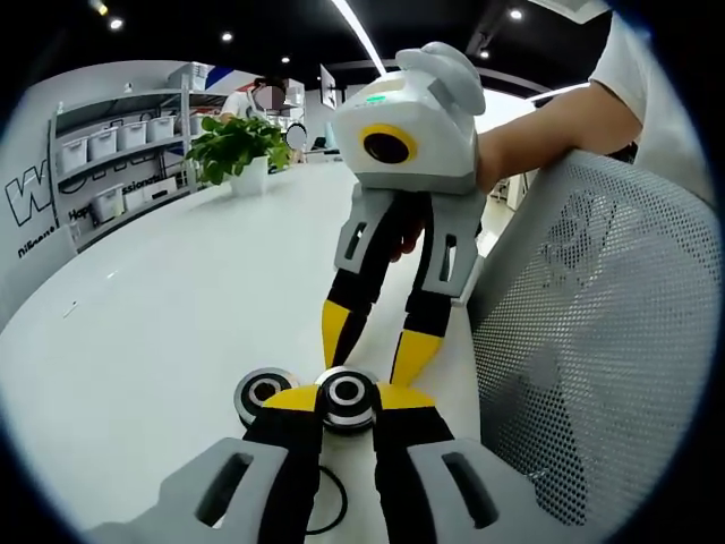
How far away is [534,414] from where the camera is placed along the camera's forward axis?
4.21 inches

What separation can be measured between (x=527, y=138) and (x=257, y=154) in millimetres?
740

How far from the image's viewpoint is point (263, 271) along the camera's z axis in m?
0.278

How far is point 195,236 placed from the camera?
410 mm

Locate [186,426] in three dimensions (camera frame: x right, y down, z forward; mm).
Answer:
(-114, 99, 105)

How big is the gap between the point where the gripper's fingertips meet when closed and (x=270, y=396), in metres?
0.055

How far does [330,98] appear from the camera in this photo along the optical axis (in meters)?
1.655

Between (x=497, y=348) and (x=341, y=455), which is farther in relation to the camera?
(x=497, y=348)

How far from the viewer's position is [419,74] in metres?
0.085

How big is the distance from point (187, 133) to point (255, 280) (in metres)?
2.468

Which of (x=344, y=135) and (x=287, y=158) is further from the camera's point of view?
(x=287, y=158)

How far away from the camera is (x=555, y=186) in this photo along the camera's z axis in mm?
153

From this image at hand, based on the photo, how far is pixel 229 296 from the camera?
0.764ft

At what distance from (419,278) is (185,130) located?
2629 mm

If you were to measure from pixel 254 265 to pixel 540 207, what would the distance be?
332mm

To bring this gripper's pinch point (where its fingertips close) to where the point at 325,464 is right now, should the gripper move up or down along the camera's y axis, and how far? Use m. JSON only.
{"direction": "down", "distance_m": 0.043}

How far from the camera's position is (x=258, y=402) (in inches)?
4.42

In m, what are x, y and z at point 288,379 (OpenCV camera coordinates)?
(-0.042, 0.061, 0.131)

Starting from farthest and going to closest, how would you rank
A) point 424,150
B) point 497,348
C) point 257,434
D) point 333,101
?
point 333,101, point 497,348, point 424,150, point 257,434

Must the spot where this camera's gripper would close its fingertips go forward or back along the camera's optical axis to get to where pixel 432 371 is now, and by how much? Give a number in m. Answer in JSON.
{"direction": "forward", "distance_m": 0.041}

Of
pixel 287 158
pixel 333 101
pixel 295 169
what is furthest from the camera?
pixel 333 101

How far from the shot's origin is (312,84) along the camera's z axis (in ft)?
14.179

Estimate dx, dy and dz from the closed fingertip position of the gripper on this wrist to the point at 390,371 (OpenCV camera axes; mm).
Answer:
(19, 8, 43)

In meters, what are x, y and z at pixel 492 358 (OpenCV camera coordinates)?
(0.118, 0.072, 0.179)

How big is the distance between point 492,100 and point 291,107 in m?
4.580

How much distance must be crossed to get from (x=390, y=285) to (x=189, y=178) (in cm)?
261.6

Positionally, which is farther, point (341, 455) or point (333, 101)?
point (333, 101)
